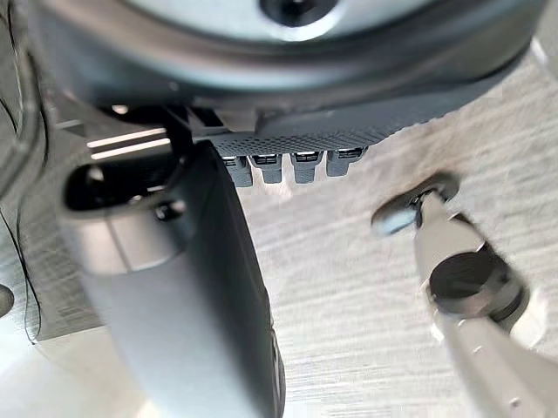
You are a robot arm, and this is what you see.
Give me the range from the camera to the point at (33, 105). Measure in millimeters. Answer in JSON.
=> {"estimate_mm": 838}
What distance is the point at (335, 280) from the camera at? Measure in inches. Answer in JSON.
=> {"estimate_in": 30.3}
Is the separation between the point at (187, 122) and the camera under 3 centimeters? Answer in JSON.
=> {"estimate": false}
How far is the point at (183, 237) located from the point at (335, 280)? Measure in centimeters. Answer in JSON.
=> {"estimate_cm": 76.2}
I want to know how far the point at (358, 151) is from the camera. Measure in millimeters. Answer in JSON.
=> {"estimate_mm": 99}
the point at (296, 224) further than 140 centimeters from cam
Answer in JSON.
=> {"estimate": false}
